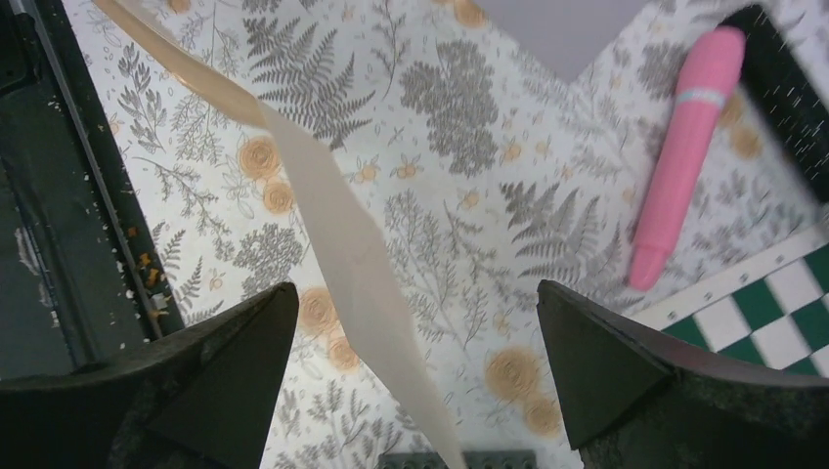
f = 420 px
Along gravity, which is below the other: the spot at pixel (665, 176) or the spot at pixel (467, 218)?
The spot at pixel (467, 218)
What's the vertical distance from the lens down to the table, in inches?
14.4 inches
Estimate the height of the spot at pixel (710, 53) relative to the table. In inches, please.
1.5 inches
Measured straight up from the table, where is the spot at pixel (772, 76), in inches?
1.1 inches
